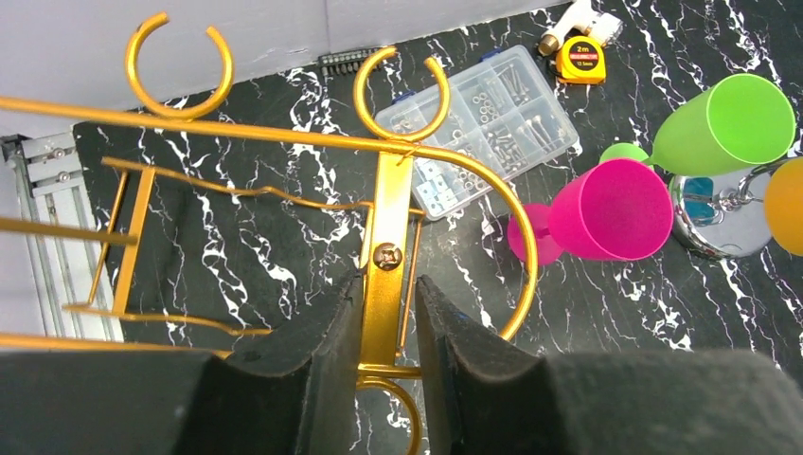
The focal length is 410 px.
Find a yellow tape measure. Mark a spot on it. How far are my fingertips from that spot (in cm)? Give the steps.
Where the fingertips would meet: pixel (387, 280), depth: about 14.9 cm
Yellow tape measure: pixel (580, 57), depth: about 50.9 cm
Forward = object depth - fingertip depth = 50.9 - 14.9 = 36.0 cm
Right of the fingertips: about 23.7 cm
Down from the fingertips: about -23.6 cm
Straight-line distance = sqrt(forward^2 + right^2 + down^2) = sqrt(36.0^2 + 23.7^2 + (-23.6)^2) = 49.1 cm
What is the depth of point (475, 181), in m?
0.469
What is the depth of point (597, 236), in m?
0.397
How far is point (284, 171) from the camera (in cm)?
47.6
